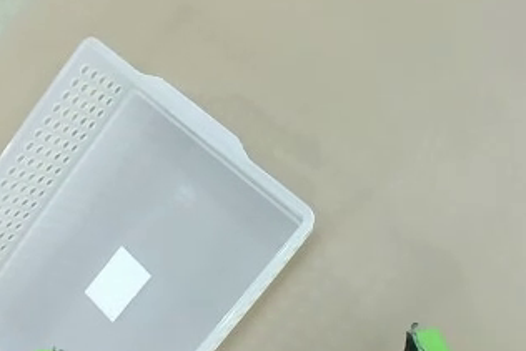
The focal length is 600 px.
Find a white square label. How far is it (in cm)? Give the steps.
Location: (120, 285)
Edge pixels: (100, 269), (133, 297)
Apparent size = √((133 − 100)² + (297 − 269)²) = 43 px
Real size ≈ 3.6 cm
Distance from the camera = focal length × real size ÷ apparent size = 600 × 3.6 ÷ 43 = 50.2 cm
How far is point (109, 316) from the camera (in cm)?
46.6
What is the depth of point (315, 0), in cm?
45.2
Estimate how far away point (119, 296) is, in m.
0.466
